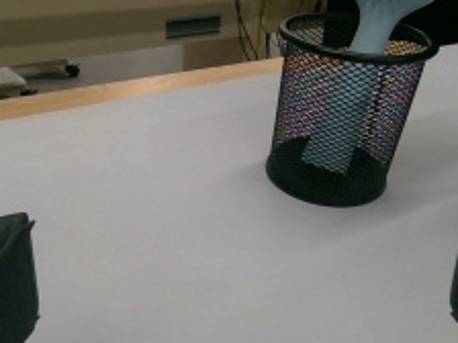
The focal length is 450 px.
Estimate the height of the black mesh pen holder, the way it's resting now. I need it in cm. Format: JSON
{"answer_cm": 9.7}
